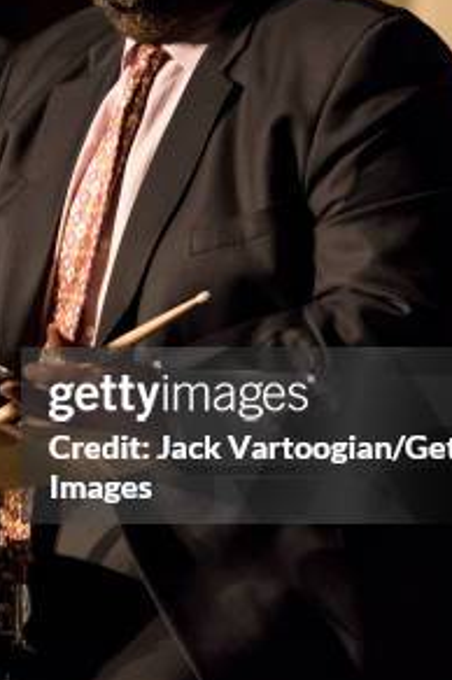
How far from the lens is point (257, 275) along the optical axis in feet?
25.0

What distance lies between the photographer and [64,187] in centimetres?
807

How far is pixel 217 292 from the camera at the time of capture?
7.64 meters

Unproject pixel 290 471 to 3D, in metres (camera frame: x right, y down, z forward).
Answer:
(0.07, 0.15, 7.67)

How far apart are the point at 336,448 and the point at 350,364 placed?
1.29 feet

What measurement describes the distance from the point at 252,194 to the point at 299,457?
32 cm

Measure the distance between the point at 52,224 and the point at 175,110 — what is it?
0.22 metres

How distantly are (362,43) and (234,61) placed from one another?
32cm

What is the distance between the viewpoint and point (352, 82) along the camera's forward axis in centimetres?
756

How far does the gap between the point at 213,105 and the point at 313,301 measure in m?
0.45

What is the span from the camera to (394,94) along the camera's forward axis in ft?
24.7

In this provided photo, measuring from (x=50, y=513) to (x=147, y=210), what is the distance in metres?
0.41

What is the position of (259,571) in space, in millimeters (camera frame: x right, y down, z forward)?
(38, 262, 7540)

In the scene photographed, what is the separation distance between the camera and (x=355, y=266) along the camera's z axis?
738cm

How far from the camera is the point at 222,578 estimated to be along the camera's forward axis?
24.6ft

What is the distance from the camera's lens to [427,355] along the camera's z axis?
7537 mm

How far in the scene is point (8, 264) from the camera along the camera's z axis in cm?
805

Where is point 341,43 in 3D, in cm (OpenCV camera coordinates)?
(13, -34, 766)
